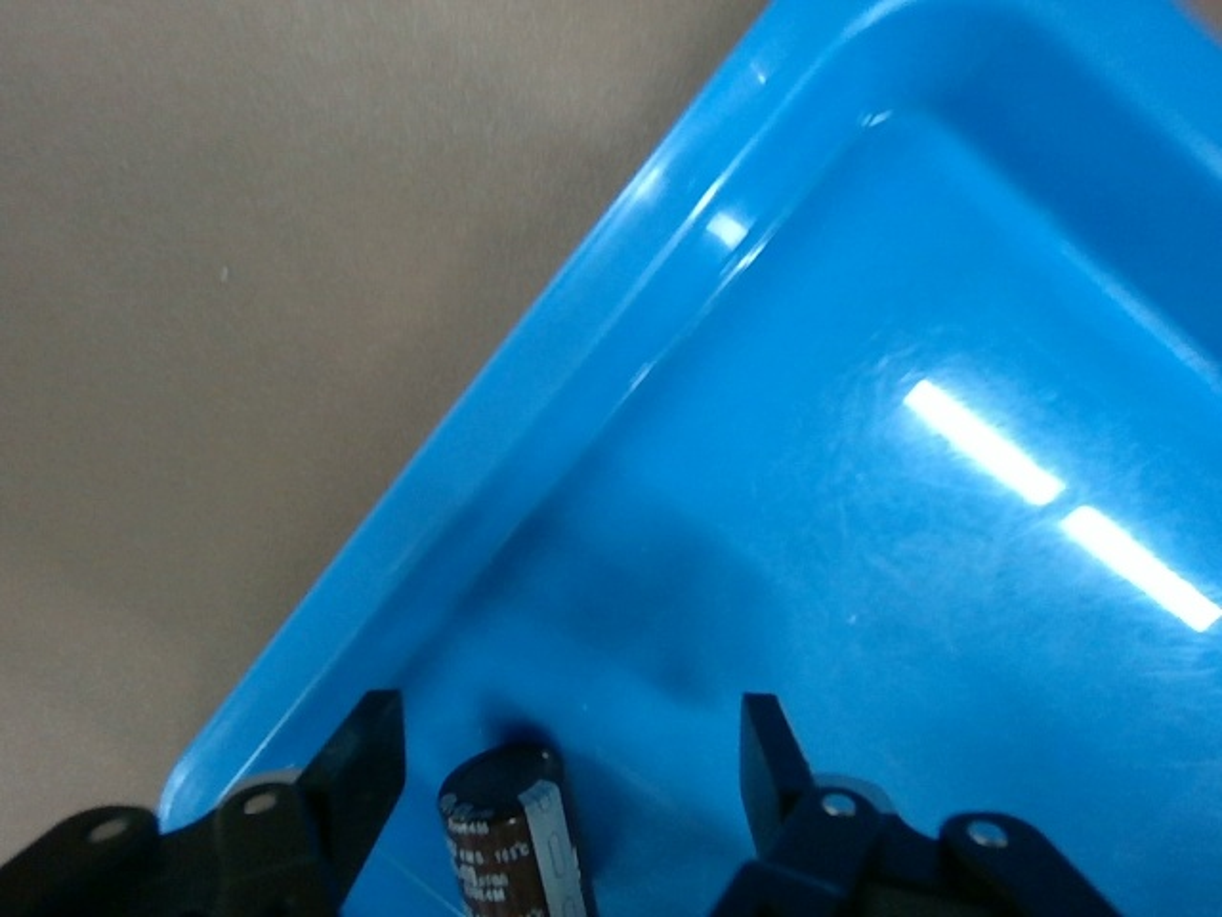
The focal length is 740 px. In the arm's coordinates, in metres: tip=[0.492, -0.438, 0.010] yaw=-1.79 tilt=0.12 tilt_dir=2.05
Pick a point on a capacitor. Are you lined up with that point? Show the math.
Capacitor: at (506, 807)
Where the gripper would land: (579, 715)
Error right in the picture ~ -0.012 m
Error up in the picture ~ -0.007 m
Picture right, in the arm's axes = (cos(yaw), sin(yaw)) = (cos(-1.79), sin(-1.79)) = (-0.217, -0.976)
Picture up, in the arm's axes = (-sin(yaw), cos(yaw)) = (0.976, -0.217)
Move = error right * picture right + error up * picture up = -0.012 * (-0.217, -0.976) + (-0.007) * (0.976, -0.217) = (-0.004, 0.013) m
Target = tip + move = (0.492, -0.438) + (-0.004, 0.013) = (0.488, -0.425) m
Length of the move = sqrt((-0.004)**2 + 0.013**2) = 0.014 m
Lined up (within 0.02 m)? 0.014 < 0.02, so yes
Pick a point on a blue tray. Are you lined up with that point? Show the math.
Blue tray: at (846, 434)
Where the gripper would land: (579, 715)
Error right in the picture ~ 0.061 m
Error up in the picture ~ 0.068 m
Picture right, in the arm's axes = (cos(yaw), sin(yaw)) = (cos(-1.79), sin(-1.79)) = (-0.217, -0.976)
Picture up, in the arm's axes = (-sin(yaw), cos(yaw)) = (0.976, -0.217)
Move = error right * picture right + error up * picture up = 0.061 * (-0.217, -0.976) + 0.068 * (0.976, -0.217) = (0.053, -0.074) m
Target = tip + move = (0.492, -0.438) + (0.053, -0.074) = (0.545, -0.512) m
Length of the move = sqrt(0.053**2 + (-0.074)**2) = 0.091 m
Lined up (within 0.02 m)? 0.091 >= 0.02, so no
